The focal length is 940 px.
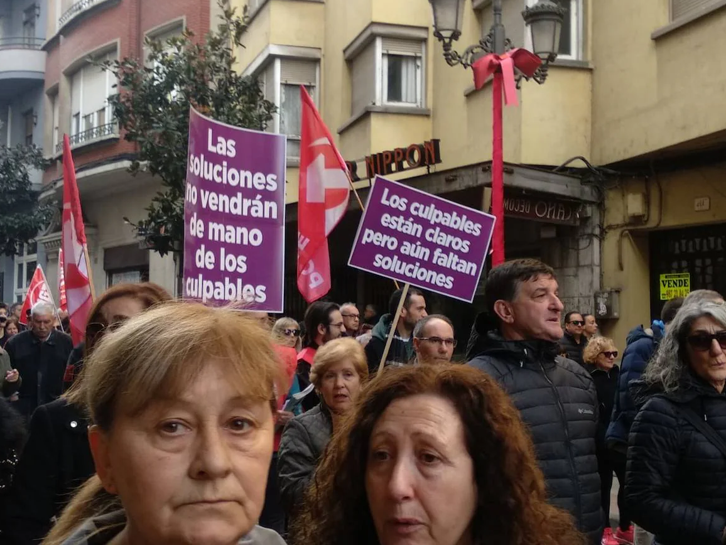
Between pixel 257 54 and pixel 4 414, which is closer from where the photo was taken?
pixel 4 414

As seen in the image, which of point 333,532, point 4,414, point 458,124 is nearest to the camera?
point 333,532

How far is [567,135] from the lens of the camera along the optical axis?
12.9 meters

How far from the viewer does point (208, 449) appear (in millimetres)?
1443

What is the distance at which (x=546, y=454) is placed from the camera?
12.1ft

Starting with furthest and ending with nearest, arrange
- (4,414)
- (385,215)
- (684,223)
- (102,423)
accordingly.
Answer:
1. (684,223)
2. (385,215)
3. (4,414)
4. (102,423)

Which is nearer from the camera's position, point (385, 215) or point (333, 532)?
point (333, 532)

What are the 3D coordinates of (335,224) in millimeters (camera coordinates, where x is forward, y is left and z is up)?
(7819, 233, 401)

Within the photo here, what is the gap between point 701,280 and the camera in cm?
1170

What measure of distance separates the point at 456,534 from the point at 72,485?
154 centimetres

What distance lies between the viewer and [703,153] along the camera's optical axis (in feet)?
36.6

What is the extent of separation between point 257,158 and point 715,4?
22.8ft

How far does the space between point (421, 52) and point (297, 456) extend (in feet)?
43.2

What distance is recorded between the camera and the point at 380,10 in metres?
15.9

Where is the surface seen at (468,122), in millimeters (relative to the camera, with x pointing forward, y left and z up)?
(14516, -1637, 2331)

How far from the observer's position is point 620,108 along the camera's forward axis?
1233 cm

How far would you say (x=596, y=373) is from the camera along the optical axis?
7995mm

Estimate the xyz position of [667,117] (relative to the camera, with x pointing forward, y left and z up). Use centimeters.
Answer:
(1125, -370, 188)

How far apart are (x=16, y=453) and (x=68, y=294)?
12.2 ft

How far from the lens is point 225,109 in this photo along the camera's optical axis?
1571cm

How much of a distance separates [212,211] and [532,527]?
11.5 ft

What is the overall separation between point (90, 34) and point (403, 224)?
20.6 m

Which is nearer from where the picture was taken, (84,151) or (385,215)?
(385,215)
